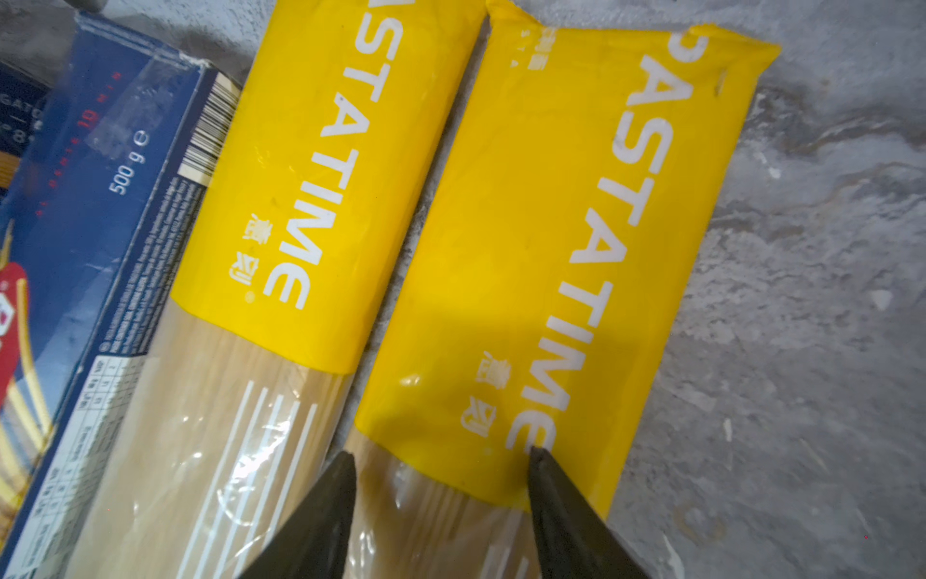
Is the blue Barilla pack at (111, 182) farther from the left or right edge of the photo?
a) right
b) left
a) right
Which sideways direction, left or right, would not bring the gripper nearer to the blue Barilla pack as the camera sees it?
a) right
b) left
a) right
